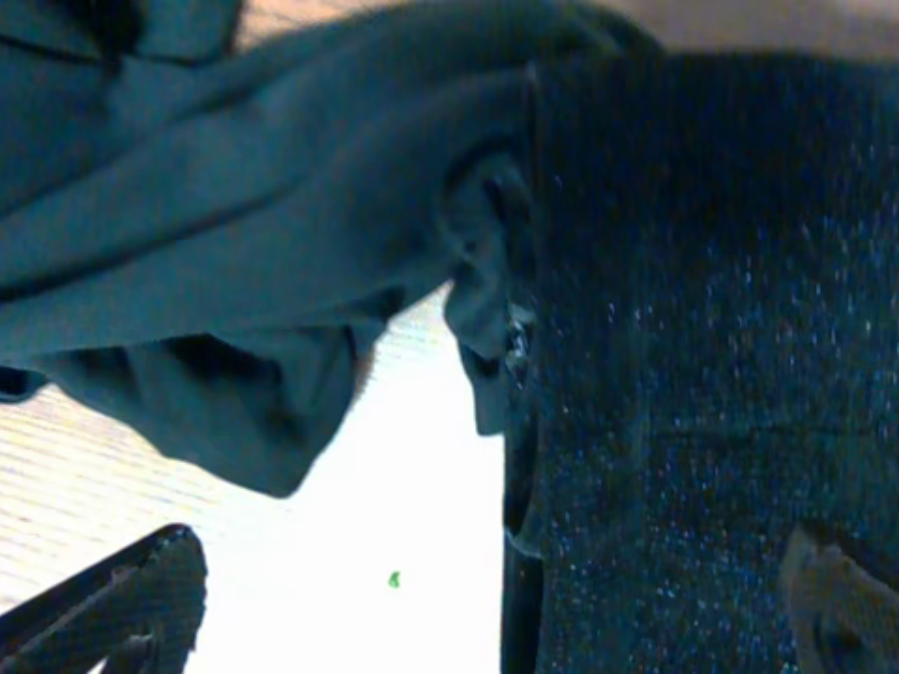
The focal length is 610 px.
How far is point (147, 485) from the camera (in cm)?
24.9
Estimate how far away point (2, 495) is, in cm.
25.4
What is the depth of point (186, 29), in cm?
21.6
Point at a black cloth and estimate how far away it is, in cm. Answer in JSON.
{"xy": [173, 206], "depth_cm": 18.4}
